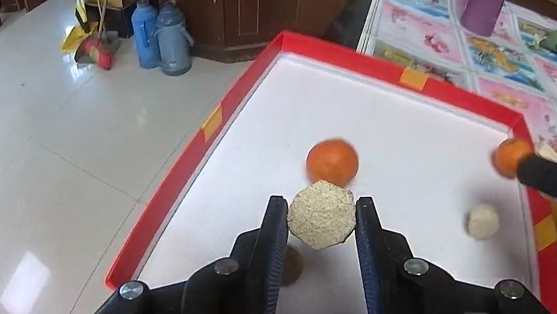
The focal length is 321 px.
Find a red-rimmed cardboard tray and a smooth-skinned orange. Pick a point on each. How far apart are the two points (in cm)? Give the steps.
Red-rimmed cardboard tray: at (447, 90), depth: about 29.7 cm
Smooth-skinned orange: at (331, 162), depth: about 19.3 cm
Gap in the image plane: about 13.0 cm
Depth gap = 29.7 - 19.3 = 10.4 cm
Distance = sqrt(gap in the image plane^2 + depth gap^2) = sqrt(13.0^2 + 10.4^2) = 16.6 cm
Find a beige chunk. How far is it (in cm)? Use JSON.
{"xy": [321, 220], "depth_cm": 11.7}
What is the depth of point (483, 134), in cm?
29.2
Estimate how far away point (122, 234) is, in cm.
89.9
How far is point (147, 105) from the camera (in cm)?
136.2
